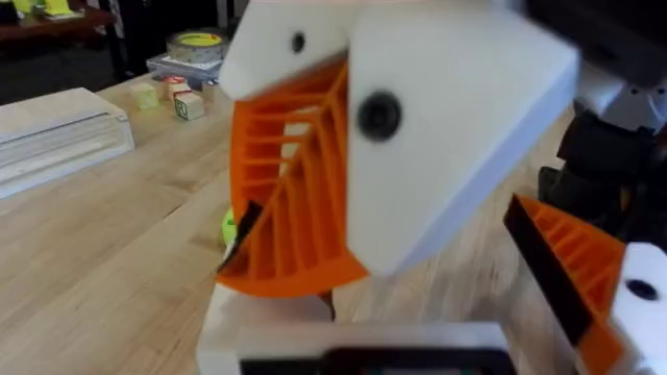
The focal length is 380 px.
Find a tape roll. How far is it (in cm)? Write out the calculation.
Position in the image: (195, 47)
Edge pixels: (167, 47), (223, 47)
Size in the image = 223 - 167 = 56 px
Real size ≈ 9.7 cm
Depth = focal length × real size / size in the image = 380 × 9.7 / 56 = 65.8 cm
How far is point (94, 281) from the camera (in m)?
0.333
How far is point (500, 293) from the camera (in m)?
0.370
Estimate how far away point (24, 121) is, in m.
0.436
